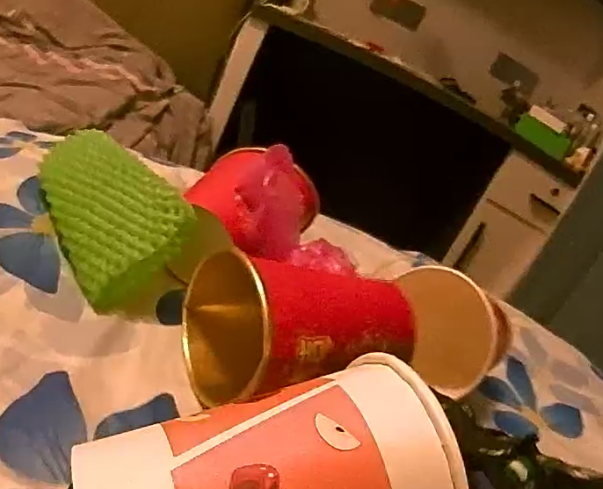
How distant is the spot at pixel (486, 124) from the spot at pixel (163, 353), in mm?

1233 mm

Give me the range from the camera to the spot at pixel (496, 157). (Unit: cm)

136.3 cm

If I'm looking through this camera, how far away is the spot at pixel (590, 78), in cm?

171.0 cm

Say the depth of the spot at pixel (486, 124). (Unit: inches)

50.5 in

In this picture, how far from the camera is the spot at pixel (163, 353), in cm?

23.0 cm

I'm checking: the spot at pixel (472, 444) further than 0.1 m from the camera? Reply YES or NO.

YES

